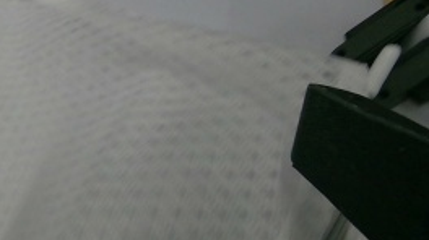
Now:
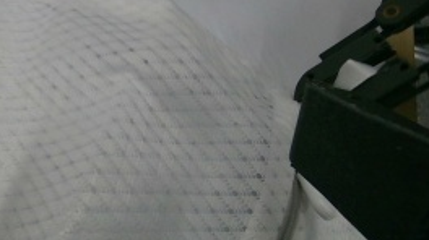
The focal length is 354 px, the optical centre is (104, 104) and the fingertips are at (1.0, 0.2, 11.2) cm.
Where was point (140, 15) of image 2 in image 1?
[148, 23]
